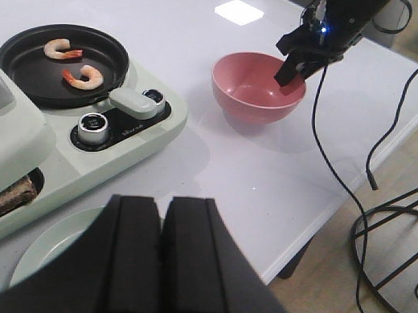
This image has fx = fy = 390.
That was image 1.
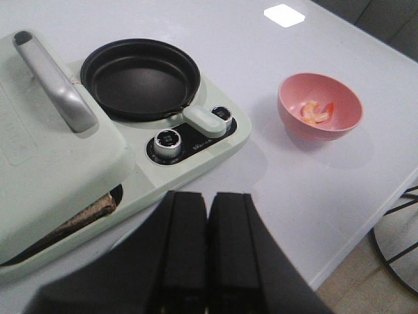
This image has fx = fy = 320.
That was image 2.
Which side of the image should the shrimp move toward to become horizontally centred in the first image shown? Right.
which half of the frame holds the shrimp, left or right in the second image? Right.
